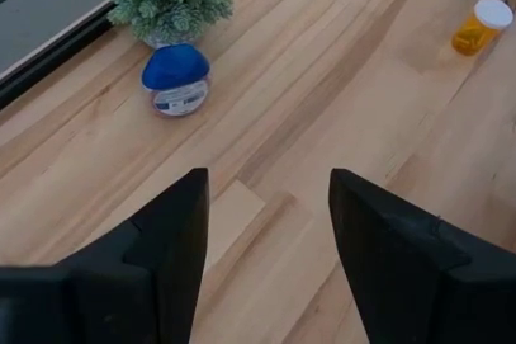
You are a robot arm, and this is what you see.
<question>narrower than 8.8 centimetres, the small orange bottle at column 481, row 24? Yes or no?</question>
<answer>Yes</answer>
<question>What is the depth value of the small orange bottle at column 481, row 24?</question>
<answer>50.9 centimetres</answer>
